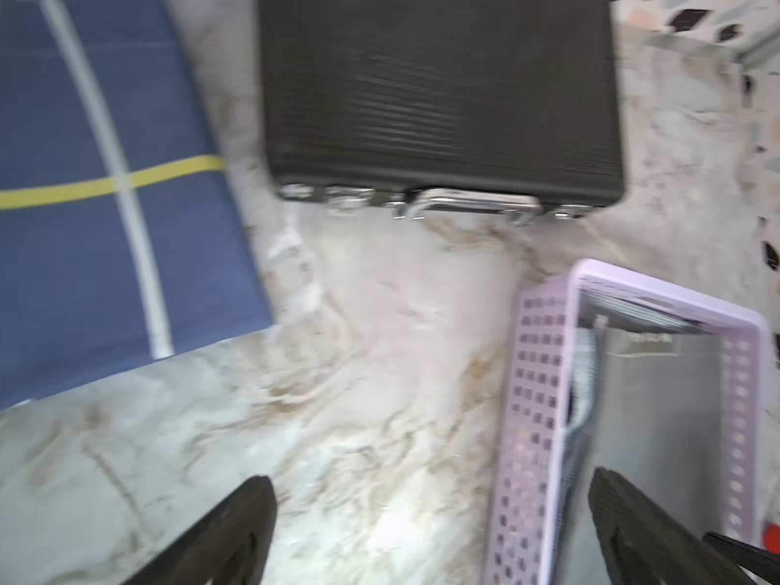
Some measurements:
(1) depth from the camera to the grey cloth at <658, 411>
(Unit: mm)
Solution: 290
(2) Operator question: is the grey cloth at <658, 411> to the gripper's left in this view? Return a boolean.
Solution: false
